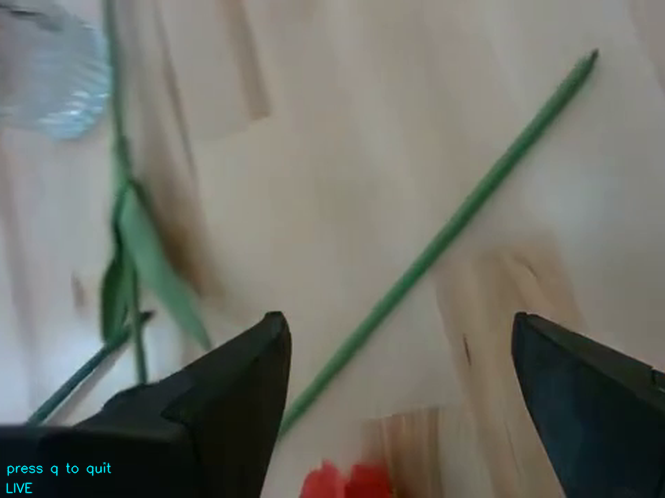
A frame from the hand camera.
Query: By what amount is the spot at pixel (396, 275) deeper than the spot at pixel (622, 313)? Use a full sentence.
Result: Relative to the camera, the spot at pixel (396, 275) is deeper than the spot at pixel (622, 313) by 3.0 centimeters.
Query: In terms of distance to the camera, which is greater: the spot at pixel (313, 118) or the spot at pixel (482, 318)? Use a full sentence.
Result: Of the two, the spot at pixel (313, 118) and the spot at pixel (482, 318), the farther is the spot at pixel (313, 118).
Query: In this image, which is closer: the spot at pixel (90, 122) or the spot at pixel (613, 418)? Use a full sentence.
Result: Of the two, the spot at pixel (90, 122) and the spot at pixel (613, 418), the one nearest the camera is the spot at pixel (613, 418).
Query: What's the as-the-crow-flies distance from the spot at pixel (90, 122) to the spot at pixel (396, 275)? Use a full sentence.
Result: The segment joining the spot at pixel (90, 122) and the spot at pixel (396, 275) has a length of 17.3 centimeters.
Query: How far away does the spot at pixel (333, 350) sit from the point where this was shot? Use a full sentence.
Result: From the lens, the spot at pixel (333, 350) is about 17.1 centimeters away.
